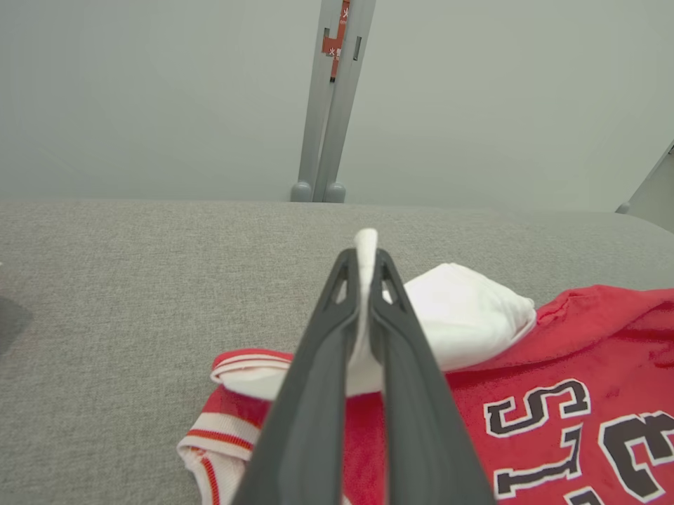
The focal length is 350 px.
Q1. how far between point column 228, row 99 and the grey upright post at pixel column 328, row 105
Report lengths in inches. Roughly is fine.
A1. Around 6 in.

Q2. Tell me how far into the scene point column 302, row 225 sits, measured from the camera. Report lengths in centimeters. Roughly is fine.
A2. Roughly 32 cm from the viewpoint.

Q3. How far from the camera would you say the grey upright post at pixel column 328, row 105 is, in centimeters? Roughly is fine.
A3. That's 58 cm.

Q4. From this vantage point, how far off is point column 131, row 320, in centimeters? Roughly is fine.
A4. Point column 131, row 320 sits about 20 cm away.

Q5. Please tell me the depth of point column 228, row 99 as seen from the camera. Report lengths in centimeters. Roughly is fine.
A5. The depth is 53 cm.

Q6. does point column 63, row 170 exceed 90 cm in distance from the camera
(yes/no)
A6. No.

